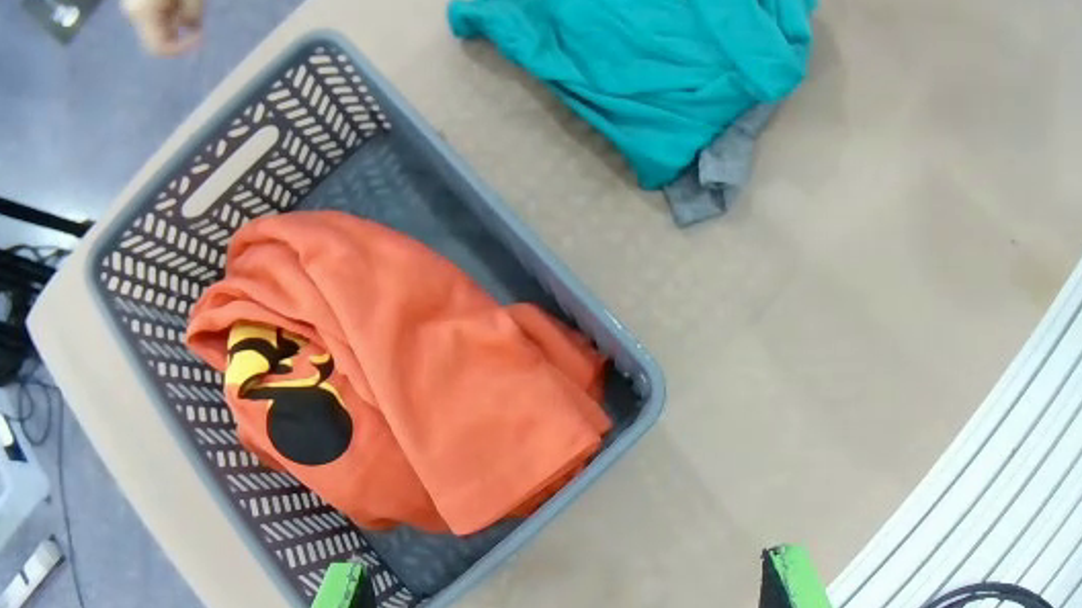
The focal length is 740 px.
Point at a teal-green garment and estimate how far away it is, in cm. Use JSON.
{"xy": [673, 33], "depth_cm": 44.9}
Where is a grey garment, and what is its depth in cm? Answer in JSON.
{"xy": [722, 181], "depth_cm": 46.1}
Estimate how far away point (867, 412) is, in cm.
45.4
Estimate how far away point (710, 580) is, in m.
0.451
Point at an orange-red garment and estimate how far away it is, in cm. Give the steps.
Pixel: (439, 394)
Opposite edges: (327, 502), (459, 268)
Size in pixels = sqrt((459 - 327)**2 + (502 - 268)**2) = 269 px
Real size ~ 15.8 cm
Depth = focal length * real size / size in pixels = 740 * 15.8 / 269 = 43.5 cm
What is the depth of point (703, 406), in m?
0.469
